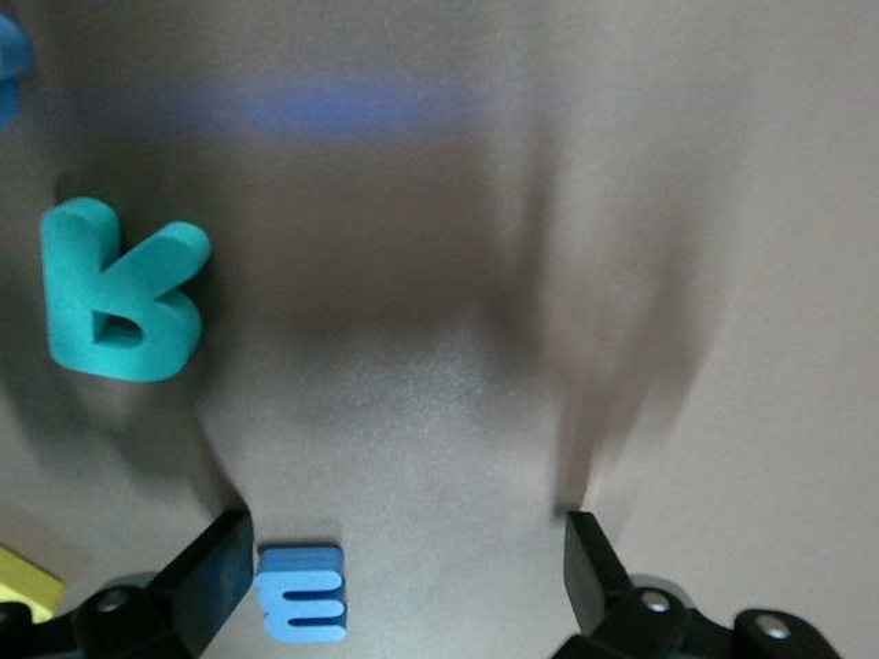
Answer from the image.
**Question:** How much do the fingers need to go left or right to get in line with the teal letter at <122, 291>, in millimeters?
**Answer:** left: 48 mm

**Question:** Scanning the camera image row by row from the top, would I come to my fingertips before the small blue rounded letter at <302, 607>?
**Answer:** yes

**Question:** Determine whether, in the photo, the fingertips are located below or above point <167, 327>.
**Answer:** below

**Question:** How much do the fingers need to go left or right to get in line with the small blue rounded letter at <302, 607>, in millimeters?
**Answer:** left: 31 mm

